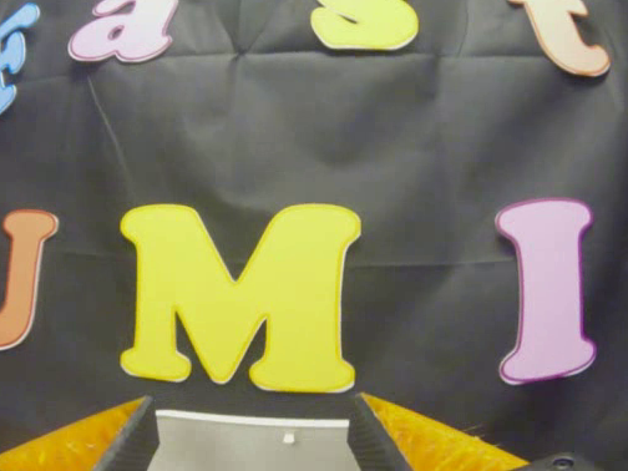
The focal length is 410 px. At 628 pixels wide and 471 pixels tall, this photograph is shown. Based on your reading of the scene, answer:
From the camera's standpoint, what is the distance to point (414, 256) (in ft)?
1.771

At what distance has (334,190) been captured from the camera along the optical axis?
56.2cm

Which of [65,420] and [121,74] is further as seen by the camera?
[121,74]

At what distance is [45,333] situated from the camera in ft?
1.725

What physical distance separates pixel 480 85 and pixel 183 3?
574 millimetres

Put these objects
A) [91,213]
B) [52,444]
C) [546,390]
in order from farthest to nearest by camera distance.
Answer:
[91,213], [546,390], [52,444]

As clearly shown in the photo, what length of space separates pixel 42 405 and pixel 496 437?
0.741 metres

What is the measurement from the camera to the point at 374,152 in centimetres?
57.0

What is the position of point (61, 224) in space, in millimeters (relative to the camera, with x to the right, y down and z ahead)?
(-412, -18, 557)

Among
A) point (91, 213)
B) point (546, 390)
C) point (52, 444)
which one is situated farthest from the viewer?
point (91, 213)

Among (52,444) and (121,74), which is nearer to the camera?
(52,444)

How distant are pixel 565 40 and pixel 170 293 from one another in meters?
0.851

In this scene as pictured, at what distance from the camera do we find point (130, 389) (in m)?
0.523

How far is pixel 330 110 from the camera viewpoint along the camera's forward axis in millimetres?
581

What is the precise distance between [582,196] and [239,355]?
0.584 meters

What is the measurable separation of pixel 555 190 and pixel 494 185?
0.344 ft

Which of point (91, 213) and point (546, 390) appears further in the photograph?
point (91, 213)

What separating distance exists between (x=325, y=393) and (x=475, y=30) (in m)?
0.720

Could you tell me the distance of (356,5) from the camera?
600 mm

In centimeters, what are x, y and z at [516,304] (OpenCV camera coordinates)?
(29.1, 11.1, 50.5)

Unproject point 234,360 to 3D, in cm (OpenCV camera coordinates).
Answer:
(-10.8, 20.3, 53.0)

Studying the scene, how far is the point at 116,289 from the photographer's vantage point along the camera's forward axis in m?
0.547

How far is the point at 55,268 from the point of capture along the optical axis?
54.5 cm
